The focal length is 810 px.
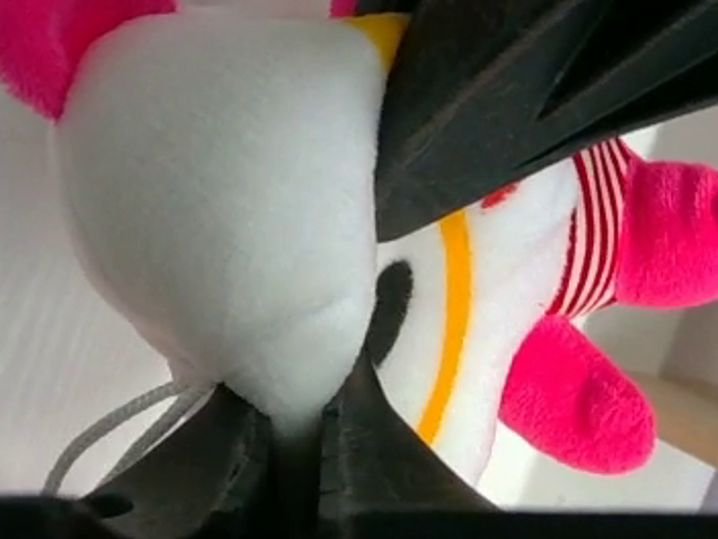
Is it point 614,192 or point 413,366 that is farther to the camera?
point 614,192

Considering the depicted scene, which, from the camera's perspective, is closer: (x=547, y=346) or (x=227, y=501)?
(x=227, y=501)

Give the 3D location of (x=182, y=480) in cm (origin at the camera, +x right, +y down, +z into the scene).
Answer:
(-1.8, 2.1, 8.1)

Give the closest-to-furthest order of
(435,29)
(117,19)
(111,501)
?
(111,501) < (435,29) < (117,19)

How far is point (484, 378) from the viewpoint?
0.157 metres

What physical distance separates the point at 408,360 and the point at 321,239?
0.142ft

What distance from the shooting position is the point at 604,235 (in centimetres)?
18.1

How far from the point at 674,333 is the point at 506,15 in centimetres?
45.8

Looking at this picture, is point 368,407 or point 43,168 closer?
point 368,407

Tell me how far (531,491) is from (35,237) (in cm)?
31.7

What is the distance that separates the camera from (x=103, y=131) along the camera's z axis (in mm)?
112

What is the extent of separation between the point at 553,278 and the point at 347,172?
0.071 m

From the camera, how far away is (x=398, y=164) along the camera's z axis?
0.378 ft

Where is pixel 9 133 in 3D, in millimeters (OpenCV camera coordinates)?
(-96, -37, 217)

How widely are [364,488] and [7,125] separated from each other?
0.178 m

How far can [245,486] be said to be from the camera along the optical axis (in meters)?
0.080

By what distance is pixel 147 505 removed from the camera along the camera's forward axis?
73 millimetres

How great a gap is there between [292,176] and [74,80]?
0.039m

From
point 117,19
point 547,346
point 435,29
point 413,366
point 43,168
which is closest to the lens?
point 435,29

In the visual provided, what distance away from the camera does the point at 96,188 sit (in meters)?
0.112

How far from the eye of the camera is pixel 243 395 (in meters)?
0.109

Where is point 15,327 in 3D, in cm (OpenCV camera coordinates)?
(-10.2, 1.7, 23.5)

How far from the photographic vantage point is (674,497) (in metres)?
0.568
